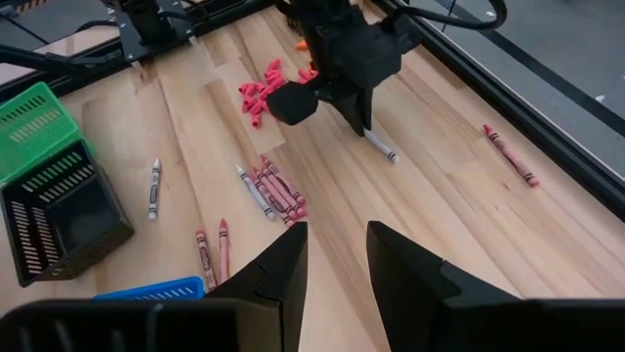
<question>Using the camera axes x right, y down, z forward, what are the x, y, z coordinates of the magenta crayon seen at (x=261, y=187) in millimetres?</question>
<answer>(-59, 11, 388)</answer>
